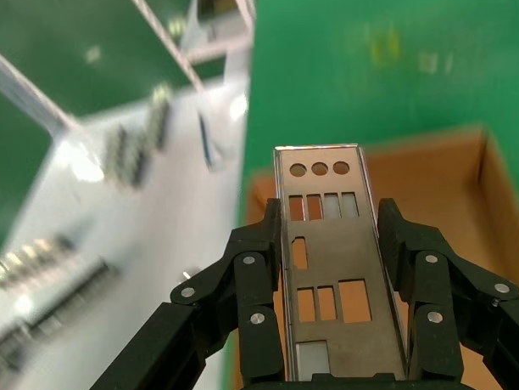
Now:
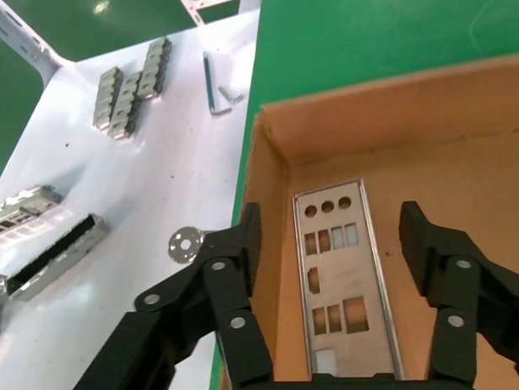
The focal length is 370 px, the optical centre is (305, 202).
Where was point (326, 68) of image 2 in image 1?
[303, 138]
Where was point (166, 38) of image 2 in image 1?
[164, 98]
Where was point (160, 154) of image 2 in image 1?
[164, 204]
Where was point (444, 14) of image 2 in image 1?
[393, 93]
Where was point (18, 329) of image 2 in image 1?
[40, 370]
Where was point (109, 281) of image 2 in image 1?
[123, 320]
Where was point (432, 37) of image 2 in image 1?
[384, 112]
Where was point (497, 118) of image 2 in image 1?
[429, 181]
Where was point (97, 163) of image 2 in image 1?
[106, 214]
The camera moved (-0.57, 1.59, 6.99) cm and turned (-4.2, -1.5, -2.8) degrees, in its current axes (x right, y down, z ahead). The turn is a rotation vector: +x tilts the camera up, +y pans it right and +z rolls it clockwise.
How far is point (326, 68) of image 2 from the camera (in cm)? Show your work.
Match in image 1: (303, 138)
Lens distortion: small
With the camera's turn undone = (303, 138) rotated by (4.2, 1.5, 2.8) degrees = (317, 110)
Shift in y = 110 - 68 = 42 px
Pixels from centre = 110 - 202 = -92 px
Depth = (focal length * move down - pixels from centre * move ahead) / shift = (370 * 1.59 - (-92) * 6.99) / 42 = (588.3 - (-643.08)) / 42 = 1231.38 / 42 = 29.3 cm
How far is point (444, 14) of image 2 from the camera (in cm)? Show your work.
Match in image 1: (393, 93)
Lens distortion: small
With the camera's turn undone = (393, 93) rotated by (4.2, 1.5, 2.8) degrees = (412, 67)
Shift in y = 67 - 14 = 53 px
Pixels from centre = 67 - 202 = -135 px
Depth = (focal length * move down - pixels from centre * move ahead) / shift = (370 * 1.59 - (-135) * 6.99) / 53 = (588.3 - (-943.65)) / 53 = 1531.95 / 53 = 28.9 cm
